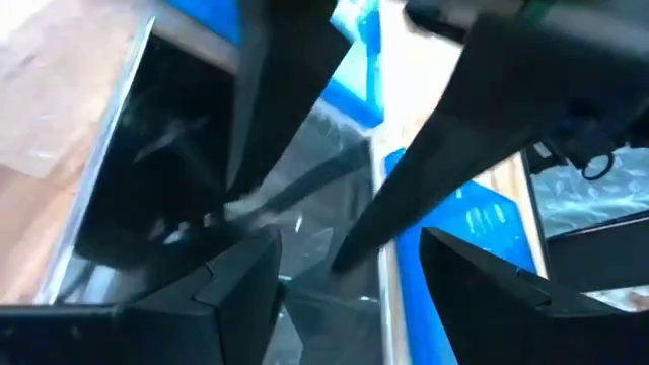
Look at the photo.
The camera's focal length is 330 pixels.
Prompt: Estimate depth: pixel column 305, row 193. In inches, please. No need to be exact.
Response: 6

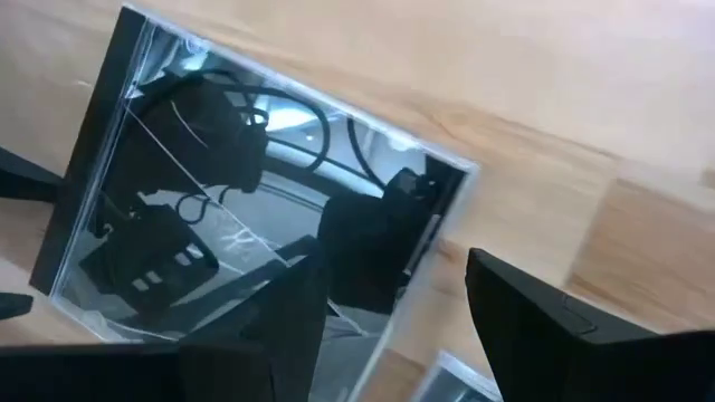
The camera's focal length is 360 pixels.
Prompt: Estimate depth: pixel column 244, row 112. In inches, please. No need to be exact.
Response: 5

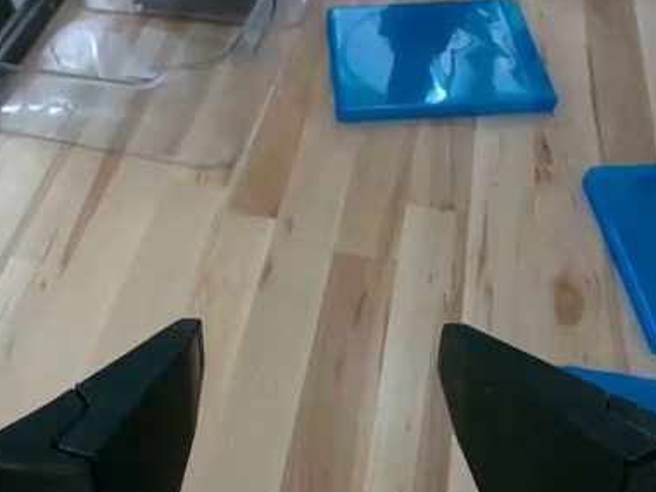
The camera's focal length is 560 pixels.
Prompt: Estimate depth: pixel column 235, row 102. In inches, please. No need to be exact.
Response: 19

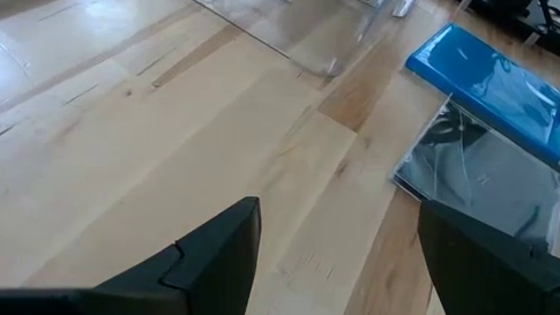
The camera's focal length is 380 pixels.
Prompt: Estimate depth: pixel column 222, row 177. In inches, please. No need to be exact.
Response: 10

